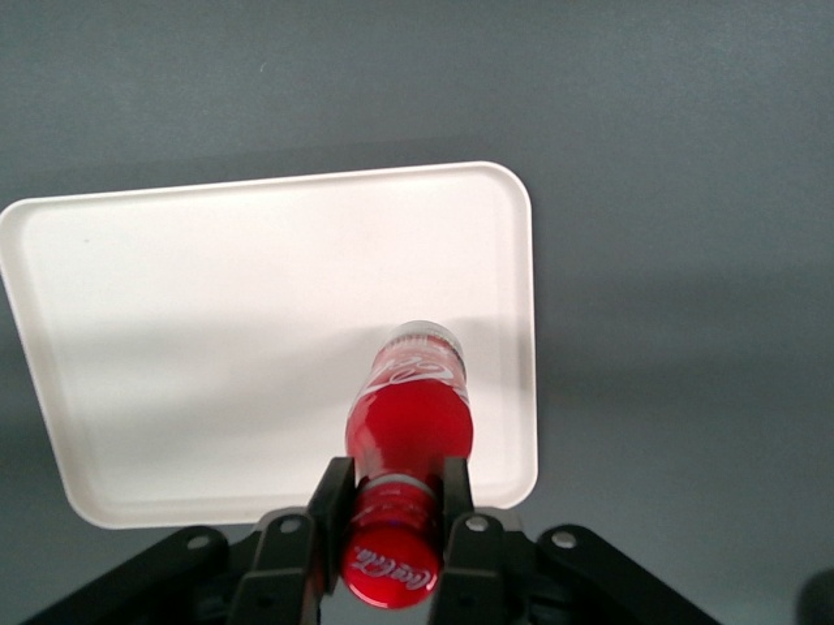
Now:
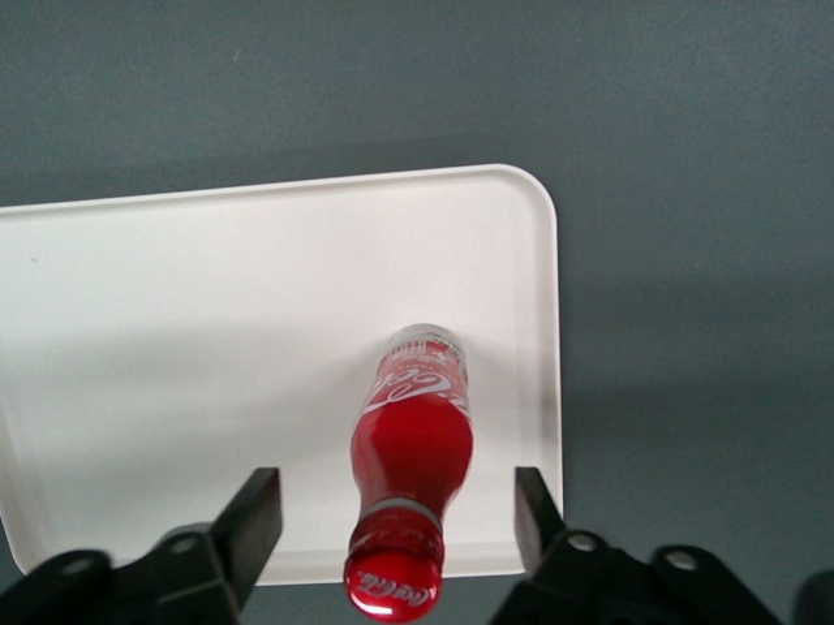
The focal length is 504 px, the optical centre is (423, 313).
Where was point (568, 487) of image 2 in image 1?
[543, 458]
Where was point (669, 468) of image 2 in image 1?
[634, 443]
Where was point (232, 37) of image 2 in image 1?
[258, 51]
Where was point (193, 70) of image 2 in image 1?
[224, 79]
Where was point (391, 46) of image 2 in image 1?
[395, 61]
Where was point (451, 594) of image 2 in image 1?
hidden
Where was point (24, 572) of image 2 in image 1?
[71, 508]
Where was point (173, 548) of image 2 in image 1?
on the gripper
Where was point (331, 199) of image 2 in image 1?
[340, 194]
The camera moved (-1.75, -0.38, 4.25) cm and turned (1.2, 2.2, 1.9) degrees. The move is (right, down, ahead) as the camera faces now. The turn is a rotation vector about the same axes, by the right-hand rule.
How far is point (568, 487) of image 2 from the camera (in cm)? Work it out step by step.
Same point in image 1: (543, 458)
Lens distortion: small
Corrected for the turn = (543, 458) rotated by (-1.2, -2.2, -1.9) degrees = (528, 464)
Parallax in x = 528 - 568 = -40 px
Pixels from centre = 528 - 423 = 105 px
Depth = (focal length * move right - pixels from centre * move ahead) / parallax = (504 * (-1.75) - 105 * 4.25) / (-40) = (-882 - 446.25) / (-40) = -1328.25 / (-40) = 33.2 cm
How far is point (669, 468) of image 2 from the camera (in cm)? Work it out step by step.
Same point in image 1: (634, 443)
Lens distortion: small
Corrected for the turn = (634, 443) rotated by (-1.2, -2.2, -1.9) degrees = (617, 446)
Parallax in x = 617 - 669 = -52 px
Pixels from centre = 617 - 423 = 194 px
Depth = (focal length * move right - pixels from centre * move ahead) / parallax = (504 * (-1.75) - 194 * 4.25) / (-52) = (-882 - 824.5) / (-52) = -1706.5 / (-52) = 32.8 cm
